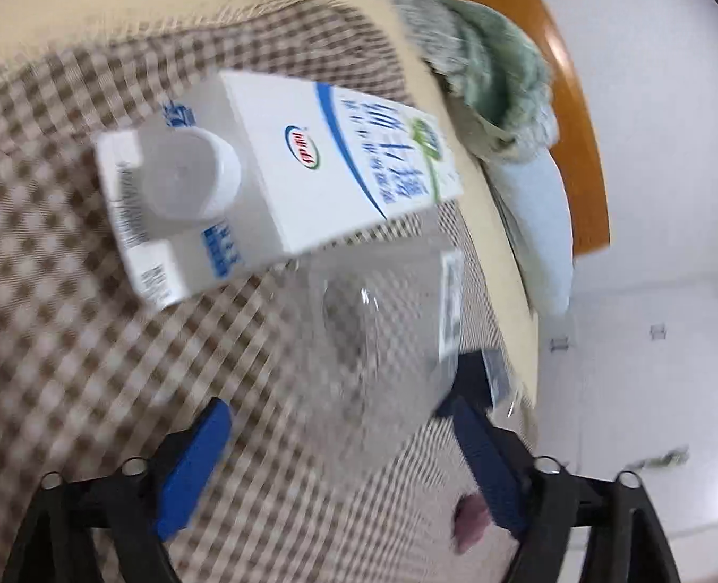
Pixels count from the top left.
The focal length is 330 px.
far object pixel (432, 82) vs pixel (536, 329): Pixel (536, 329)
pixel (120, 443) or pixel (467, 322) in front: Pixel (120, 443)
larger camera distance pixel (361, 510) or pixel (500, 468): Pixel (361, 510)
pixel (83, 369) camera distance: 3in
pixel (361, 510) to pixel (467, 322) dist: 13in
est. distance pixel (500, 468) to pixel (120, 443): 5in
